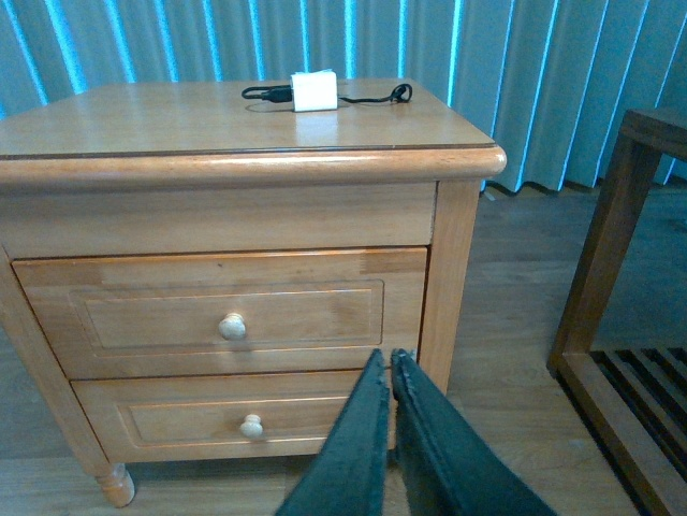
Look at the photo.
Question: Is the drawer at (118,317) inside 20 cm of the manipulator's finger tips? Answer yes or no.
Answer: no

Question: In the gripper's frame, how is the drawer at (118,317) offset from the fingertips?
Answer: left: 22.6 cm; down: 18.0 cm; forward: 25.1 cm

